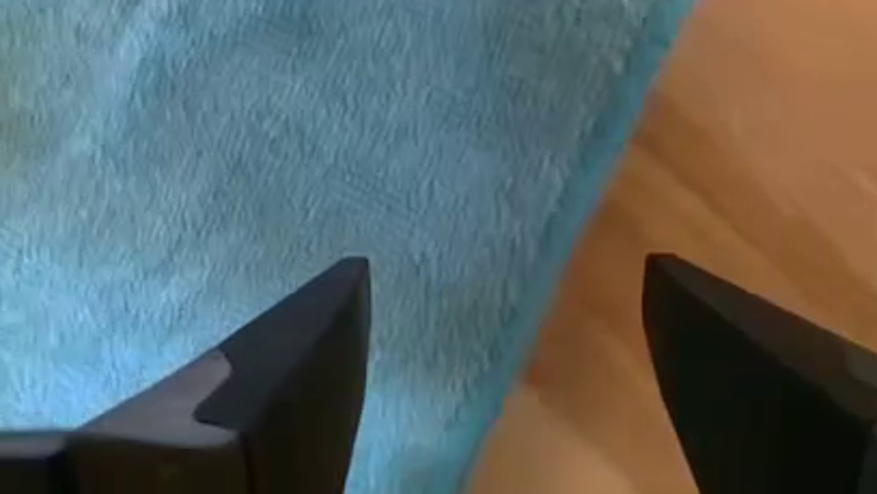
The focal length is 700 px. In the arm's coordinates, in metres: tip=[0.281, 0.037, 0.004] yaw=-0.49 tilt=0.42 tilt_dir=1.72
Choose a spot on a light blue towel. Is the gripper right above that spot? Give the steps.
Light blue towel: at (199, 35)
Going straight down, the gripper lands at: (528, 271)
Error right in the image ≈ -0.063 m
Error up in the image ≈ 0.044 m
Image right, in the arm's axes = (cos(yaw), sin(yaw)) = (cos(-0.49), sin(-0.49)) = (0.882, -0.471)
Image up, in the arm's axes = (-sin(yaw), cos(yaw)) = (0.471, 0.882)
Move = error right × image right + error up × image up = -0.063 × (0.882, -0.471) + 0.044 × (0.471, 0.882) = (-0.035, 0.068) m
Target = tip + move = (0.281, 0.037) + (-0.035, 0.068) = (0.246, 0.105) m
Distance to move = √((-0.035)² + 0.068²) = 0.076 m
Lined up (within 0.02 m)? 0.076 ≥ 0.02, so no
